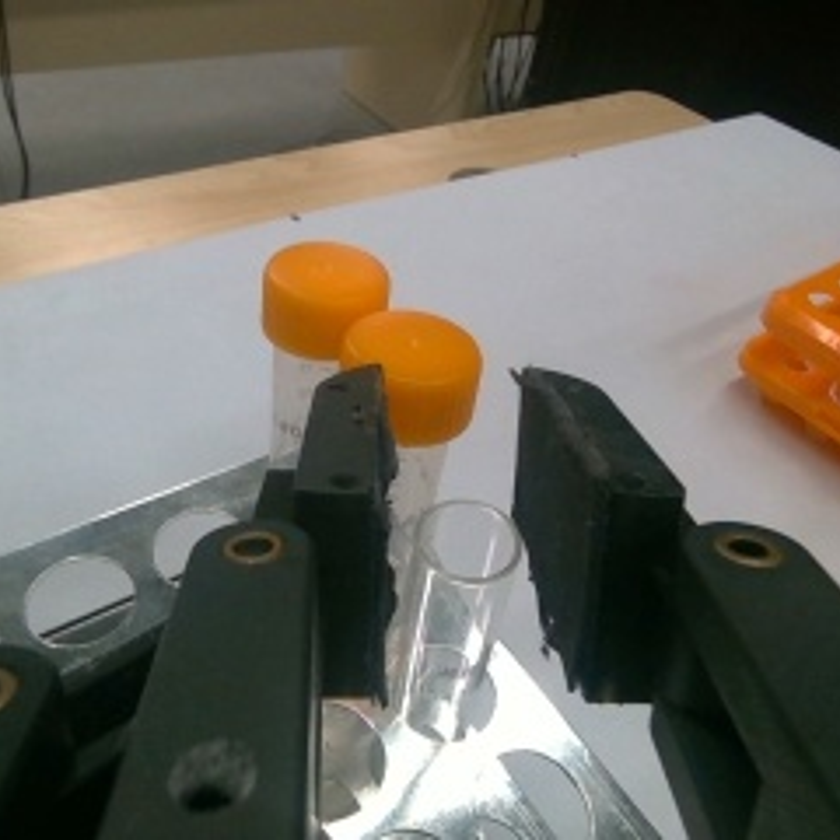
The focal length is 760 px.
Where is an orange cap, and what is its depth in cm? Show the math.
Location: (418, 344)
Edges: (377, 312), (463, 427)
Size in the image = sqrt((463 - 377)^2 + (427 - 312)^2) = 144 px
Actual size ≈ 1.9 cm
Depth = focal length * actual size / size in the image = 760 * 1.9 / 144 = 10.0 cm
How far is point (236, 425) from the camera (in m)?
0.272
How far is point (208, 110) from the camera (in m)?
2.011
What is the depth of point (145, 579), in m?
0.132
